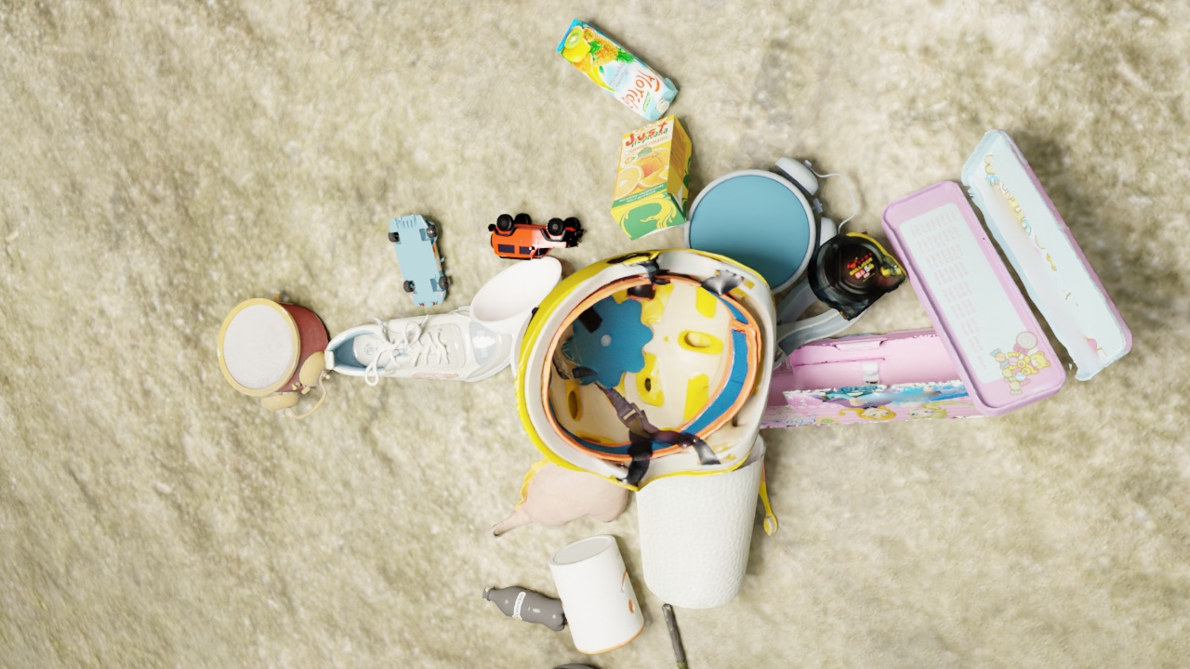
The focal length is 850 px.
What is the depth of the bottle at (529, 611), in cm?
102.8
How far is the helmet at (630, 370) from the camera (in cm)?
75.9
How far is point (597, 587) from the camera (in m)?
0.920
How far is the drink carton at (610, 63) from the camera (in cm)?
84.8
